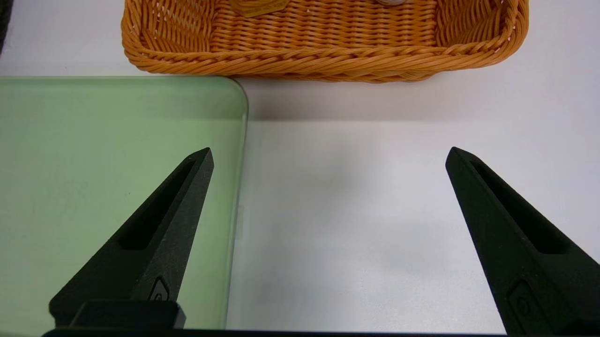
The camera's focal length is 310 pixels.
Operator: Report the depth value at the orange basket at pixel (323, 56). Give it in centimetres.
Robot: 21.2 centimetres
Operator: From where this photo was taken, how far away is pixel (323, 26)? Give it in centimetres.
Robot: 30.3 centimetres
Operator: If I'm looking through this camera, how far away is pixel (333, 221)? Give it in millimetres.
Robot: 274 millimetres
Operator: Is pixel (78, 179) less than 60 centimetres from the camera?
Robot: yes
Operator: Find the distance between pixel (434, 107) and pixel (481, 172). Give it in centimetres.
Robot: 20.5 centimetres
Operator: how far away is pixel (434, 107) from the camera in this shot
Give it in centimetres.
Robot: 28.5 centimetres
